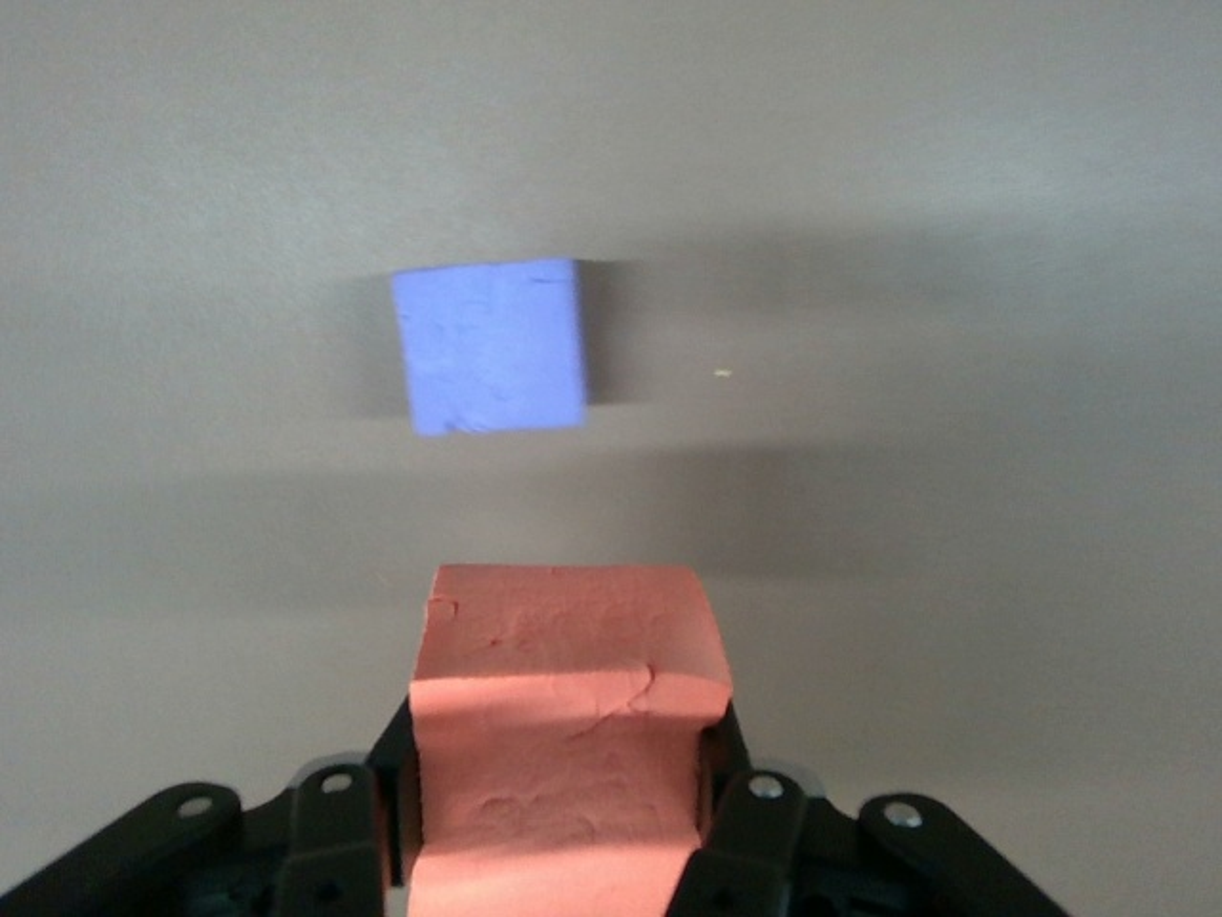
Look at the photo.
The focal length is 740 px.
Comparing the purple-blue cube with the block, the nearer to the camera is the block.
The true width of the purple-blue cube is 0.063 m.
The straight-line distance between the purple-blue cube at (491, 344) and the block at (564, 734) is 0.155 m.
